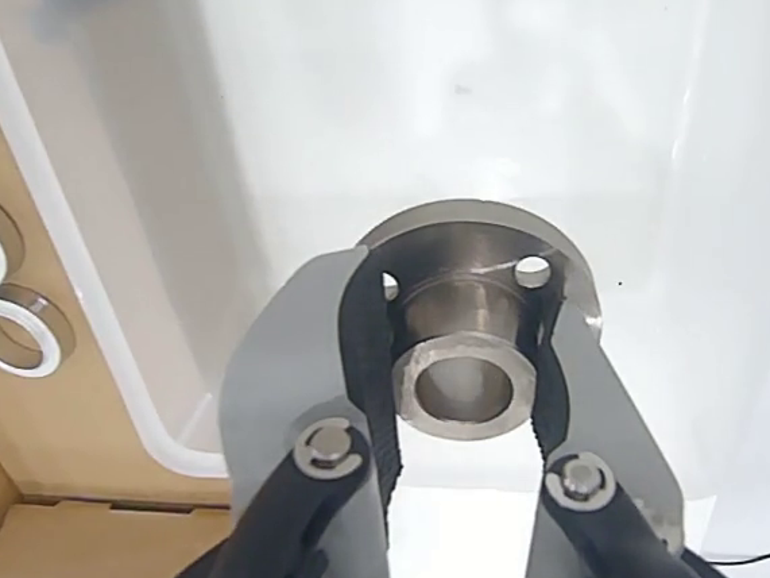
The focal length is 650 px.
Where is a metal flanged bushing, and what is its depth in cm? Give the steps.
Pixel: (478, 274)
Edge pixels: (465, 200), (513, 429)
Size in pixels = √((513 − 465)² + (429 − 200)²) = 234 px
Real size ≈ 4.9 cm
Depth = focal length × real size ÷ size in pixels = 650 × 4.9 ÷ 234 = 13.6 cm
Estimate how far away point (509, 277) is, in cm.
12.9
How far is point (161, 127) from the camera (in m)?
0.212
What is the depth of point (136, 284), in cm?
19.9
